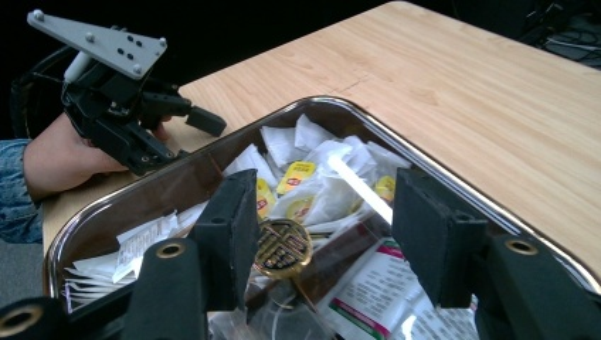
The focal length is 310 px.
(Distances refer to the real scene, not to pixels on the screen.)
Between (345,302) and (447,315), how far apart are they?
0.195 ft

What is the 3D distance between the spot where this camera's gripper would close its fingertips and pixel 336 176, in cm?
11.2

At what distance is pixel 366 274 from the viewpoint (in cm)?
20.3

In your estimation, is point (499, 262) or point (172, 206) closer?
point (499, 262)

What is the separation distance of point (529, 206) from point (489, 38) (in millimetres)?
285

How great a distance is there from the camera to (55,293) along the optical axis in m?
0.185

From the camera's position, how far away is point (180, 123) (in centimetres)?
38.1

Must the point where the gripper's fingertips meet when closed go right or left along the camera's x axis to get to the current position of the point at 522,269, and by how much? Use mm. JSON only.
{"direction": "right", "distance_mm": 33}

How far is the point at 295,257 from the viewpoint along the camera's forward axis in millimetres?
158

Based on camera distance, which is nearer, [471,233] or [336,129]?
[471,233]

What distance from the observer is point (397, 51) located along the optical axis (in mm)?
431

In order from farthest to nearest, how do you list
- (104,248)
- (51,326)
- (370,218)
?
(104,248) > (370,218) > (51,326)

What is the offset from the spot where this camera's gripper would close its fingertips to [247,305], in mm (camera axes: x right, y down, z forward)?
(-39, 70, 62)

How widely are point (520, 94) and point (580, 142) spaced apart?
0.082 metres

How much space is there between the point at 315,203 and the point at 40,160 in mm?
254

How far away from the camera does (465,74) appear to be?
38.1 centimetres

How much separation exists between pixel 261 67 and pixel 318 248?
12.93 inches

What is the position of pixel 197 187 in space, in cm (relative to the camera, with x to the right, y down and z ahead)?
(-8.8, 1.6, 26.6)

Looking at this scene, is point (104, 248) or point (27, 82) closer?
point (104, 248)

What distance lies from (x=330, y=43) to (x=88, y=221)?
0.392 meters

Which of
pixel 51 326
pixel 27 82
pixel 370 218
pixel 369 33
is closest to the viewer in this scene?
pixel 51 326

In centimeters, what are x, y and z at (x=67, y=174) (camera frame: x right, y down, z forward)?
(-21.4, 0.5, 28.2)

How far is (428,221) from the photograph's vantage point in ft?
0.258

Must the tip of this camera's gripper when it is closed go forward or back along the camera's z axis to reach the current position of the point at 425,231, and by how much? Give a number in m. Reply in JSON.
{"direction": "back", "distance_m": 0.033}

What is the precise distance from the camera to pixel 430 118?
33.6 centimetres

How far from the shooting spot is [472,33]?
442 millimetres

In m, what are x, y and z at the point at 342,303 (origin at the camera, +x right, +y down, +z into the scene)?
(0.027, 0.084, 0.193)
